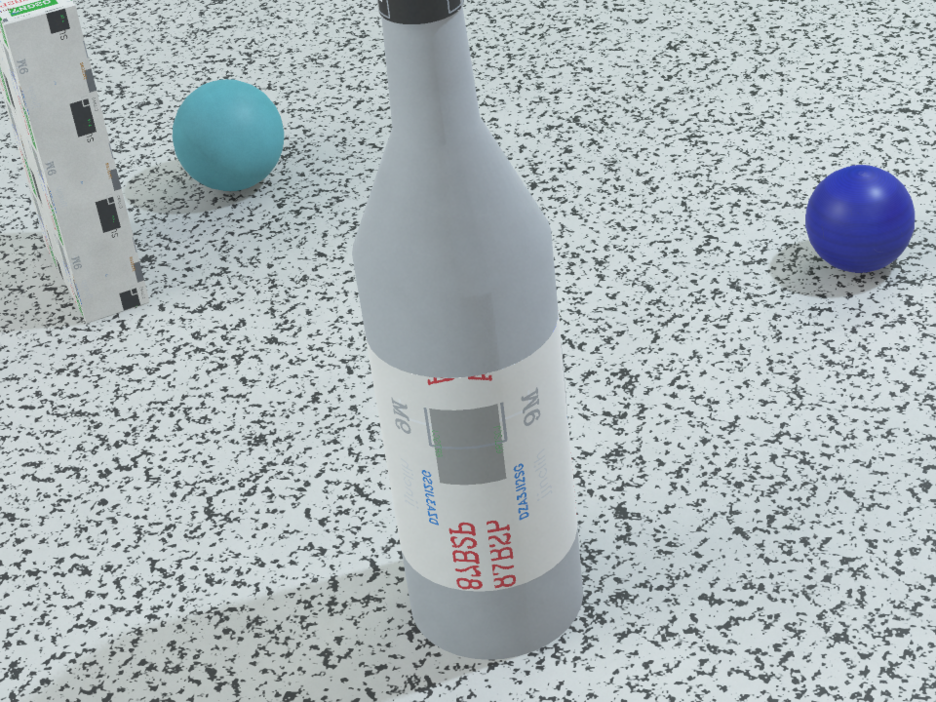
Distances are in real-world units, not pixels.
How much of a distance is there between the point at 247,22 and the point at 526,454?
0.669m

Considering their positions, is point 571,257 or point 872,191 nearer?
point 872,191

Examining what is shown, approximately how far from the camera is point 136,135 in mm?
1172

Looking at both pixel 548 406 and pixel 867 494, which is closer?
pixel 548 406

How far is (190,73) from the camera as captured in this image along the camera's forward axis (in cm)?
123.5

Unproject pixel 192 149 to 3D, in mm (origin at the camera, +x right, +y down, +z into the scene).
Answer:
(-162, -118, 1063)

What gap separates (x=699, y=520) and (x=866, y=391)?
0.123 m

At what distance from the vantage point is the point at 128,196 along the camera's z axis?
1109 millimetres

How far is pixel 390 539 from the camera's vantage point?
0.832 m

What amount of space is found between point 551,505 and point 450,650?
0.086 metres

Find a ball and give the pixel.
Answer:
[860,218]

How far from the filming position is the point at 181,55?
125.9 cm

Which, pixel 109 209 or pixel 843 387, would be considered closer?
pixel 843 387

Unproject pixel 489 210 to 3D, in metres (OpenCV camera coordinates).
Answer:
(0.008, -0.051, 0.653)

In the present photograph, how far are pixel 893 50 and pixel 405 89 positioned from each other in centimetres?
61.2

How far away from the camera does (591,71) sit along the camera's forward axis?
117.8 centimetres

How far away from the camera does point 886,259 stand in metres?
0.941

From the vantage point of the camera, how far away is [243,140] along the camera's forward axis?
1.059 meters
